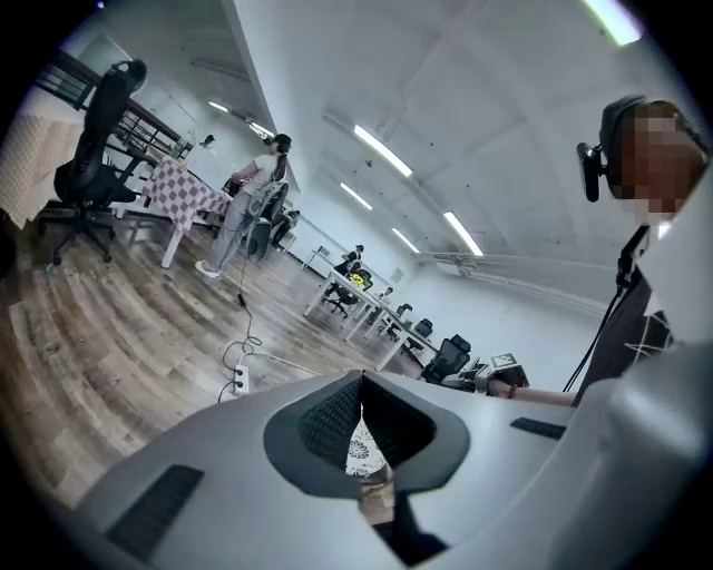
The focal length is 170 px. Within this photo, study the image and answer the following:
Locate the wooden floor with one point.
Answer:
(124, 335)

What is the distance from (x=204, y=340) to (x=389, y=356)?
2094mm

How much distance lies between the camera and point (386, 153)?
7.644 feet

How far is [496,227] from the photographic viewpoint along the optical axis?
295.7 centimetres

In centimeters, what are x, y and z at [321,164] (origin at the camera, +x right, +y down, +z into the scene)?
(-123.7, -407.7, 478.1)

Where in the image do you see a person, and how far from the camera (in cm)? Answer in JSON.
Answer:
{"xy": [251, 206], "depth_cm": 129.7}

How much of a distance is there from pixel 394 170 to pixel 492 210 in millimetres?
2291

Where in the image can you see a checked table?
(183,190)

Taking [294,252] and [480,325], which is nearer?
[480,325]

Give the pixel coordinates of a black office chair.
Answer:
[94, 144]

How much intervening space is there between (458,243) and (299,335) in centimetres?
440.8

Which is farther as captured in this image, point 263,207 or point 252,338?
point 263,207

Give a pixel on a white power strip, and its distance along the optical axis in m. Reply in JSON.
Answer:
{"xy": [238, 382], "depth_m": 0.757}

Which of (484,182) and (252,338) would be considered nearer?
(252,338)

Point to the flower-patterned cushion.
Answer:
(363, 454)

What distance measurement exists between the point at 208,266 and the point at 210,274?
79 mm

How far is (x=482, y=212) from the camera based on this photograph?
2.916m

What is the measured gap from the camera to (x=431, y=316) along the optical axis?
15.333ft

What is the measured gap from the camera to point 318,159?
4531mm

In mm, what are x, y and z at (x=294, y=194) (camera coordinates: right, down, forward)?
(-2080, -3028, 4874)

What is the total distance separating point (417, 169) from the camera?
3.180 m

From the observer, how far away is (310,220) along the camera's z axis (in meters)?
5.058

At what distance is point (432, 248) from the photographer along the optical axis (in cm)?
544.5
